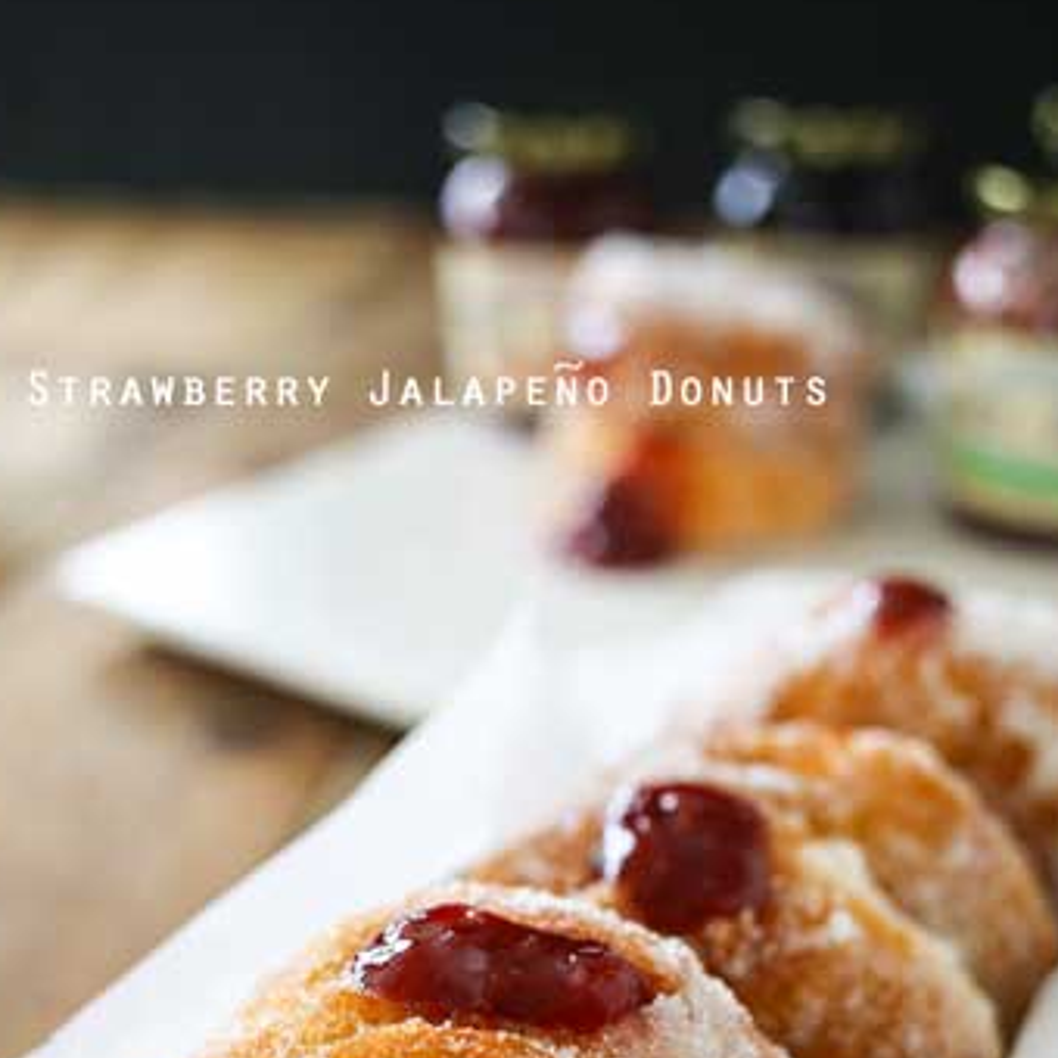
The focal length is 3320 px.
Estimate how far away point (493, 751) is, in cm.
73.6
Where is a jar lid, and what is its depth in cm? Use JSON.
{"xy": [546, 138], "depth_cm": 104.5}
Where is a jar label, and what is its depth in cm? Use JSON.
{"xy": [502, 306], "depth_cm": 104.8}
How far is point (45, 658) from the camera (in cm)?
88.3
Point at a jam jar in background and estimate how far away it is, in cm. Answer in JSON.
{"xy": [527, 231], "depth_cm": 103.7}
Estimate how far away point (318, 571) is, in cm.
92.3
